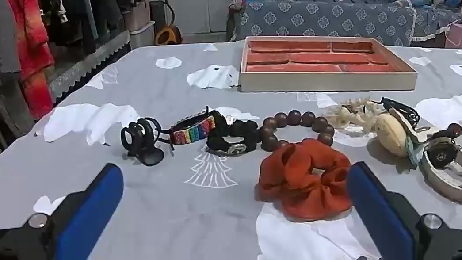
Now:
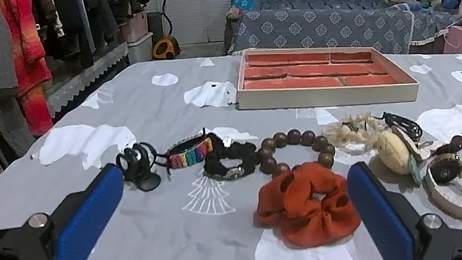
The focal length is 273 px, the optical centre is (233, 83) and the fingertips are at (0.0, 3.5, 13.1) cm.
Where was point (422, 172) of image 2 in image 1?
[419, 155]
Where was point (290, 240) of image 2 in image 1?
[290, 213]
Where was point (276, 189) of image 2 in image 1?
[277, 162]
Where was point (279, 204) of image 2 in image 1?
[280, 176]
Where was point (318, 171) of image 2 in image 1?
[318, 147]
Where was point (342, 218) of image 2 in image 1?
[341, 193]
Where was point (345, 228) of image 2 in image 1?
[343, 202]
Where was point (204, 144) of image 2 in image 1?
[207, 121]
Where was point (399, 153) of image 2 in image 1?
[396, 134]
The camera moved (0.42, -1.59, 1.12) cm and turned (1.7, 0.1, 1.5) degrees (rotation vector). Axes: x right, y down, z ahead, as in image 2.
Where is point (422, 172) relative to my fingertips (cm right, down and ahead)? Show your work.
Same point in image 1: (419, 155)
Lens distortion: too large to triangulate
Depth by eye ≈ 25.1 cm
Right of the camera ≈ 22.2 cm
Down from the camera ≈ 10.4 cm
From the fingertips = (right, down, depth) - fingertips = (22.2, 10.4, 25.1) - (0.0, 3.5, 13.1) = (22.2, 6.9, 12.0) cm
Between the fingers? no
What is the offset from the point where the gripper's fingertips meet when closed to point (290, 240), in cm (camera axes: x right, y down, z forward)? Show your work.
Same point in image 1: (290, 213)
Lens distortion: too large to triangulate
Depth by eye ≈ 20.3 cm
Right of the camera ≈ 4.9 cm
Down from the camera ≈ 13.5 cm
From the fingertips = (right, down, depth) - fingertips = (4.9, 13.5, 20.3) - (0.0, 3.5, 13.1) = (4.9, 10.0, 7.2) cm
Between the fingers? no
